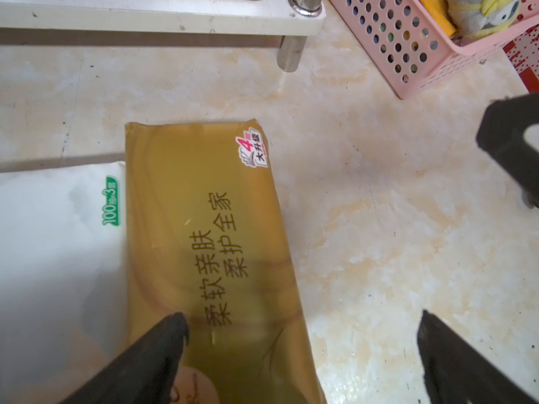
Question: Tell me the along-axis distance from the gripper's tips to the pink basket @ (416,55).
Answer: Around 23.9 centimeters.

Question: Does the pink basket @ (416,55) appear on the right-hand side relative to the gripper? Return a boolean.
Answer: True

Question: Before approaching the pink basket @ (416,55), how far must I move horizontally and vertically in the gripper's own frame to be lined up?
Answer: 12.9 centimeters to the right / 8.6 centimeters up.

